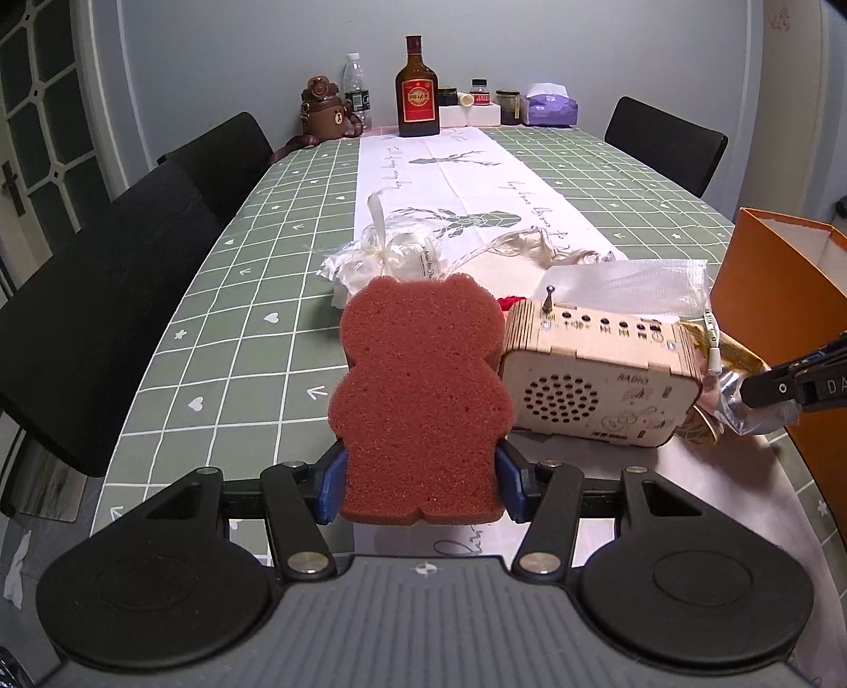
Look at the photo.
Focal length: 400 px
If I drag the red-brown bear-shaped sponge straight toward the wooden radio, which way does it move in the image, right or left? right
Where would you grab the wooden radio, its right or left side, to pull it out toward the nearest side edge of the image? right
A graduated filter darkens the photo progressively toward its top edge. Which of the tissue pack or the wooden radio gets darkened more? the tissue pack
